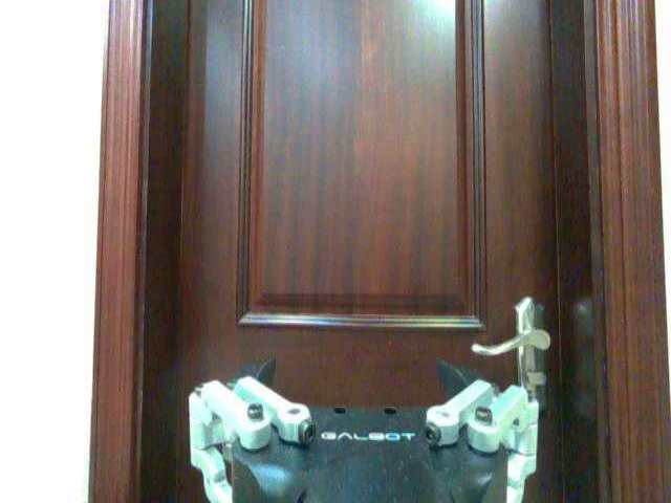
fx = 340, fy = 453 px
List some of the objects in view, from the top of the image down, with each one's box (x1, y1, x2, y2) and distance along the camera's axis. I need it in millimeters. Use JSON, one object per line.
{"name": "brown wooden door", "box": [177, 0, 558, 501], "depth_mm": 630}
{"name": "silver door handle", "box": [472, 297, 550, 408], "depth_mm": 537}

